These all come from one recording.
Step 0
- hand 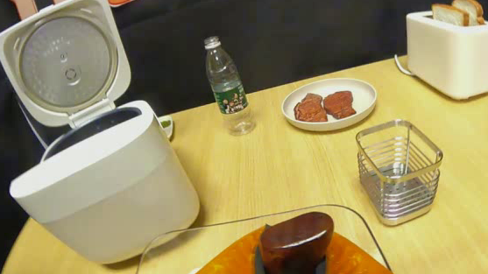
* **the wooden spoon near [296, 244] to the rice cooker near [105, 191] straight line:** 10 inches
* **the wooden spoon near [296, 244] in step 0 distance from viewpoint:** 4 inches
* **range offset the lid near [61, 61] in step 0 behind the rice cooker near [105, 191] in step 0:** 5 inches
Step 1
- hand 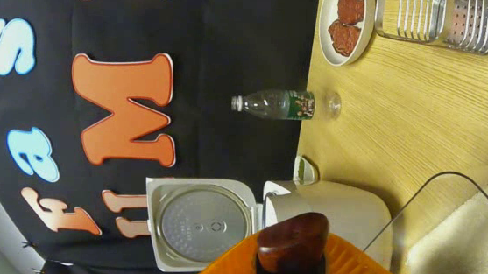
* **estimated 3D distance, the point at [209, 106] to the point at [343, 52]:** 16 inches
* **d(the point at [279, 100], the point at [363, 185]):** 10 inches
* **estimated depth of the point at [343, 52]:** 20 inches
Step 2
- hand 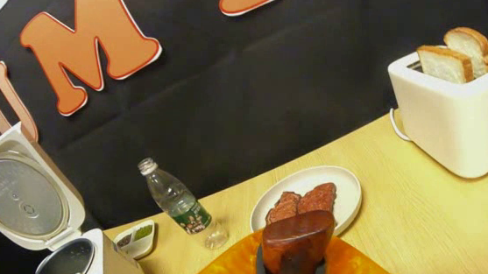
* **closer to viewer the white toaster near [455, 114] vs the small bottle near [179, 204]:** the white toaster
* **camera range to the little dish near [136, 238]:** 25 inches
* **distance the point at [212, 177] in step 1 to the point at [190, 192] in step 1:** 14 inches
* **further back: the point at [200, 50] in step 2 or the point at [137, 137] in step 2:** the point at [137, 137] in step 2
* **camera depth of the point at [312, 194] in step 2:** 19 inches
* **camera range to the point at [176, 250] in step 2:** 21 inches
